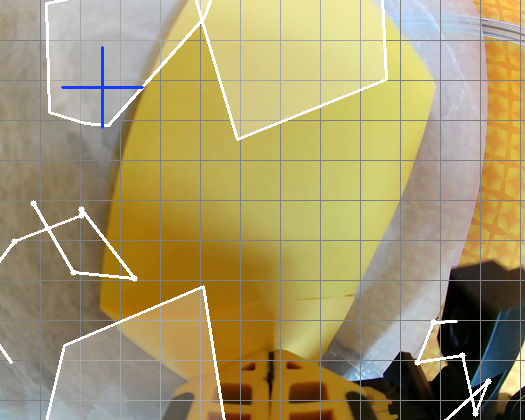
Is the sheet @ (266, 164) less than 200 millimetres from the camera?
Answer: yes
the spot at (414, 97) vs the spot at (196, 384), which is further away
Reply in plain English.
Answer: Of the spot at (414, 97) and the spot at (196, 384), the more remote from the camera is the spot at (414, 97).
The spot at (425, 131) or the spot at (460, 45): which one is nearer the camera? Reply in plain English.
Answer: Comparing how far the spot at (425, 131) and the spot at (460, 45) are from the camera, the nearer is the spot at (425, 131).
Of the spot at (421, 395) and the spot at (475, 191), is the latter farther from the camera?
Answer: yes
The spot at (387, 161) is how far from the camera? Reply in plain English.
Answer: The range from the camera to the spot at (387, 161) is 104 millimetres.
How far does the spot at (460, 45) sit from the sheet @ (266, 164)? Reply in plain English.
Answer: The real-world distance between the sheet @ (266, 164) and the spot at (460, 45) is approximately 255 millimetres.
